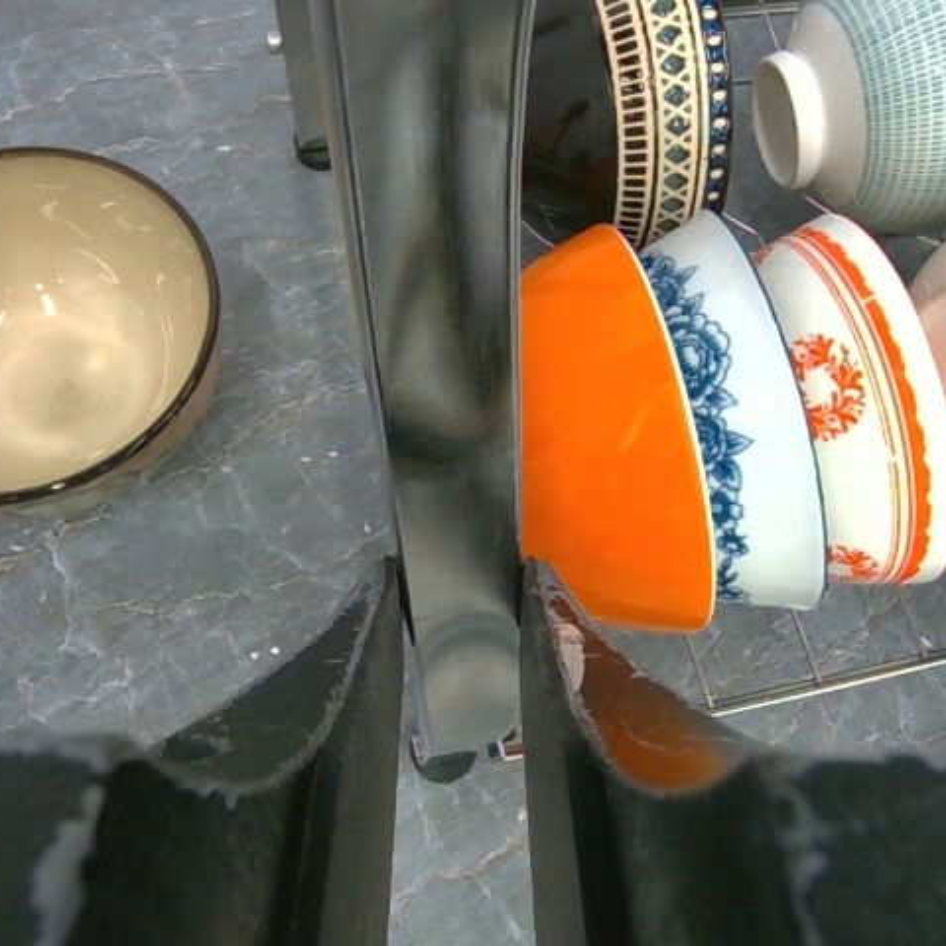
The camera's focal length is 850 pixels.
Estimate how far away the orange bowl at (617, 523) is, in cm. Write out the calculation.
Physical span ≈ 10.1 cm
Edge pixels: (597, 227), (623, 624)
Span in the image = sqrt((623 - 597)^2 + (624 - 227)^2) = 398 px
Depth = focal length * physical span / span in the image = 850 * 10.1 / 398 = 21.6 cm
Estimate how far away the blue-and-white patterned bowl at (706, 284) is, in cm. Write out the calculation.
Physical span ≈ 10.5 cm
Edge pixels: (695, 215), (786, 606)
Span in the image = sqrt((786 - 695)^2 + (606 - 215)^2) = 401 px
Depth = focal length * physical span / span in the image = 850 * 10.5 / 401 = 22.3 cm
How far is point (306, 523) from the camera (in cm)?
32.1
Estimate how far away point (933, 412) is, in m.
0.205
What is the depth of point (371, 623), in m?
0.108
